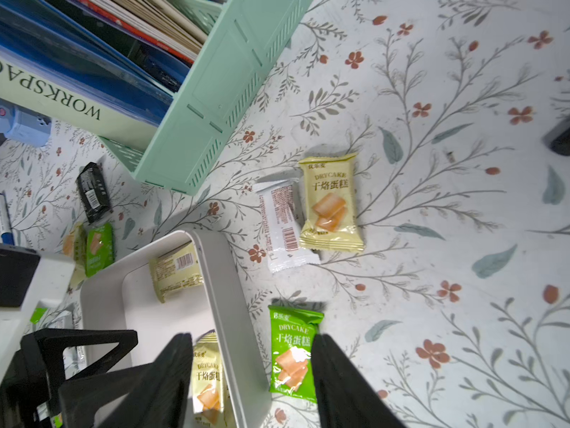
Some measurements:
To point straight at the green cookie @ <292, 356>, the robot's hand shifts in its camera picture down.
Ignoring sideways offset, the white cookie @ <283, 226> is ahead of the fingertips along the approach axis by 0.143 m.
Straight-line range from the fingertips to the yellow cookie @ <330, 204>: 0.151 m.
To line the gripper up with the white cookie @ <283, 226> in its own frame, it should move 0.028 m right and 0.032 m down.
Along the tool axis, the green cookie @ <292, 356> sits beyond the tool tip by 0.078 m.
